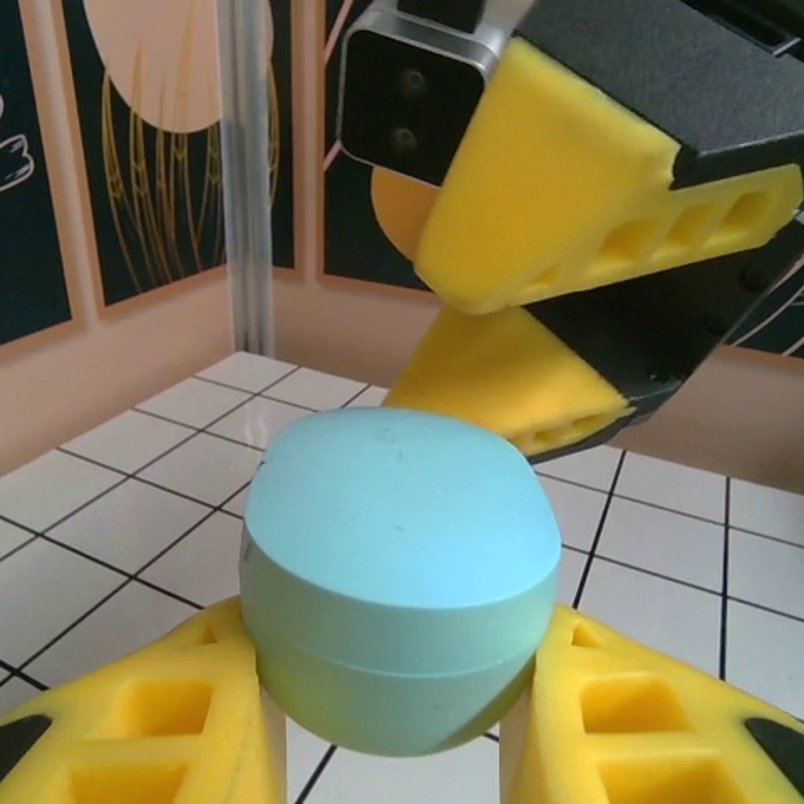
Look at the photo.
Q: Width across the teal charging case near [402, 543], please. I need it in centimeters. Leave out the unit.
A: 3.6
